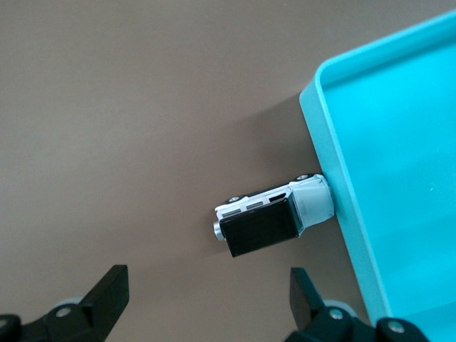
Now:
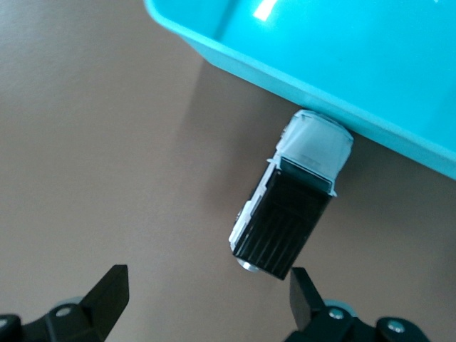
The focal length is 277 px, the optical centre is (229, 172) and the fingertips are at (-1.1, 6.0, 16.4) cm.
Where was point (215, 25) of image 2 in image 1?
[329, 81]
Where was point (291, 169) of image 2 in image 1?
[291, 203]
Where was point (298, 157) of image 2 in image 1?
[299, 200]
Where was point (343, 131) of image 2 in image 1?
[332, 206]
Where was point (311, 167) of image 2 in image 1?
[300, 210]
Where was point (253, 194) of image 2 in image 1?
[252, 195]
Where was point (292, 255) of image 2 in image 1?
[251, 248]
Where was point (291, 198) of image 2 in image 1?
[278, 218]
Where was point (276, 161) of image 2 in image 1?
[287, 191]
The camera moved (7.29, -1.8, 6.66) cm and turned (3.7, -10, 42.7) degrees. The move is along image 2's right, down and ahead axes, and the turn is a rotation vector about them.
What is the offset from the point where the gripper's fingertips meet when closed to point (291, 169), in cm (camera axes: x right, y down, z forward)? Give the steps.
Same point in image 1: (291, 203)
Lens distortion: small
Corrected for the turn = (291, 203) rotated by (-3.7, 10, -42.7) degrees = (352, 150)
Parallax in x = 352 - 291 = 61 px
Pixels from centre = 352 - 229 = 123 px
Depth = (focal length * move right - pixels from centre * move ahead) / parallax = (277 * 7.29 - 123 * 6.66) / 61 = (2019.33 - 819.18) / 61 = 1200.15 / 61 = 19.7 cm
Right of the camera = (x - centre x) * depth / focal length = (291 - 229) * 19.7 / 277 = 4.4 cm
Down from the camera = (y - centre y) * depth / focal length = (169 - 172) * 19.7 / 277 = -0.2 cm
Offset = (right, down, depth) - fingertips = (4.4, -0.2, 19.7) - (-1.1, 6.0, 16.4) = (5.5, -6.2, 3.3) cm
Is that point where the fingertips would close? no
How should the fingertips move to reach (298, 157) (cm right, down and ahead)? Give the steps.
Same point in image 1: (299, 200)
Lens distortion: small
Corrected for the turn = (299, 200) rotated by (-3.7, 10, -42.7) degrees = (356, 142)
Parallax in x = 356 - 298 = 58 px
Pixels from centre = 356 - 229 = 127 px
Depth = (focal length * move right - pixels from centre * move ahead) / parallax = (277 * 7.29 - 127 * 6.66) / 58 = (2019.33 - 845.82) / 58 = 1173.51 / 58 = 20.2 cm
Right of the camera = (x - centre x) * depth / focal length = (298 - 229) * 20.2 / 277 = 5.0 cm
Down from the camera = (y - centre y) * depth / focal length = (157 - 172) * 20.2 / 277 = -1.1 cm
Offset = (right, down, depth) - fingertips = (5.0, -1.1, 20.2) - (-1.1, 6.0, 16.4) = (6.1, -7.1, 3.8) cm
Is that point where the fingertips would close? no
